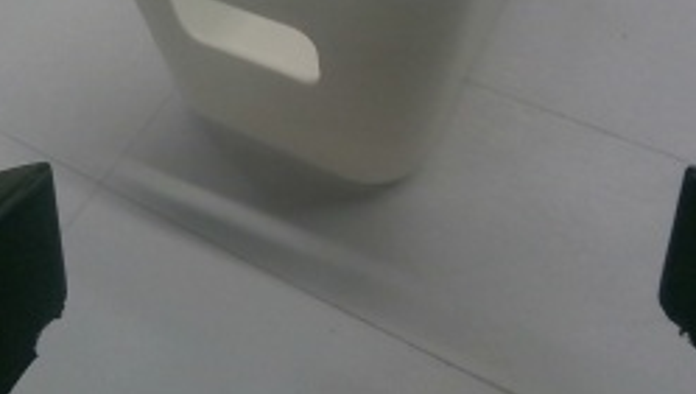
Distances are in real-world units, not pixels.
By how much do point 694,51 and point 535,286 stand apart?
4.37 inches

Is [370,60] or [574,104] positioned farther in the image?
[574,104]

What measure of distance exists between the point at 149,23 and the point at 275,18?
0.052m

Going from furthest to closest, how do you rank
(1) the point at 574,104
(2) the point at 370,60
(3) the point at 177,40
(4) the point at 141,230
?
(1) the point at 574,104, (4) the point at 141,230, (3) the point at 177,40, (2) the point at 370,60

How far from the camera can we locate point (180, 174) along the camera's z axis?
19.9 cm

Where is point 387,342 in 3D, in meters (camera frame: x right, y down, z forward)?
(0.011, 0.041, 0.175)

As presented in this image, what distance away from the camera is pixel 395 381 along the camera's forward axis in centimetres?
17.1

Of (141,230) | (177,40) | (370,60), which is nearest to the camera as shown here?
(370,60)

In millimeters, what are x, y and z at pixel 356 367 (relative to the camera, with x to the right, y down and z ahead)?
(2, 47, 172)

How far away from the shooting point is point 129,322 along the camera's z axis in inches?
6.97

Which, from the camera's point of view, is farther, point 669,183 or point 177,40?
point 669,183

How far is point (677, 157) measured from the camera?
0.663 feet

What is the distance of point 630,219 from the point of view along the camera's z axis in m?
0.193

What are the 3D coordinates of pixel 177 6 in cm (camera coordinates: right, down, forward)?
(-4.3, -4.7, 14.6)

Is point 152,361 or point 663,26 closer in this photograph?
point 152,361

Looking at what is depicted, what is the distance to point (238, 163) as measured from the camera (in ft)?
0.660

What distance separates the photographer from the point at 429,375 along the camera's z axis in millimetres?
172

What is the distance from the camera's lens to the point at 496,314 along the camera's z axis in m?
0.179

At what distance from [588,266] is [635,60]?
0.083 metres

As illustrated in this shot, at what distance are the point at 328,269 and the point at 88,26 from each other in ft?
0.453

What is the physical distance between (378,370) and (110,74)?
0.466ft

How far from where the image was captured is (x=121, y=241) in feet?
0.618

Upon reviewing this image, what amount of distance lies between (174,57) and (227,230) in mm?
56
